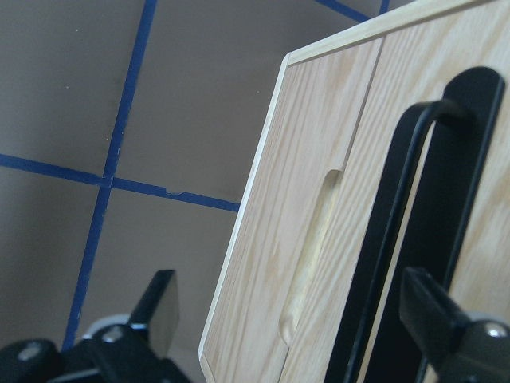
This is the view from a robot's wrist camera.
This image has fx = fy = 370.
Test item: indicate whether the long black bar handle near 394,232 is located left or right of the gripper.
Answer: Right.
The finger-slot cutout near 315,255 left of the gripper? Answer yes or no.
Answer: No.
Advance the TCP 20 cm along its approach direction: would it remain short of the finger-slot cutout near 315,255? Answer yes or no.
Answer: No.
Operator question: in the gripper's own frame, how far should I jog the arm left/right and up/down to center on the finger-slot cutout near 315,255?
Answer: 2.4 cm right, 2.8 cm down.
